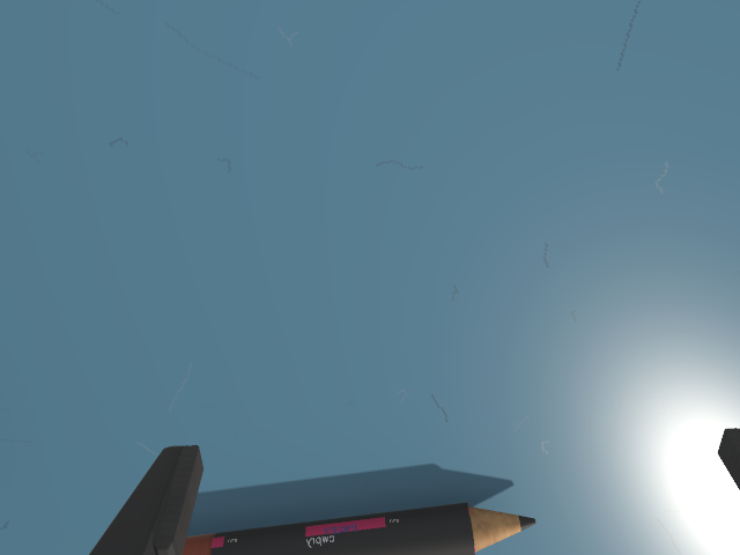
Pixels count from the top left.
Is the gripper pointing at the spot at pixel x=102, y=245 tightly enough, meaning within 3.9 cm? nope
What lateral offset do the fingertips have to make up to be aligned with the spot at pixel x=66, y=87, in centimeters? 8.0 to the left
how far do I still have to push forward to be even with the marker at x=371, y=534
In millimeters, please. 85
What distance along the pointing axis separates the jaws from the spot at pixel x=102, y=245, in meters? 0.099
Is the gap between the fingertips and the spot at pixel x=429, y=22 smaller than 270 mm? yep
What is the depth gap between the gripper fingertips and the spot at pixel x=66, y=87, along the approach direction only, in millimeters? 100
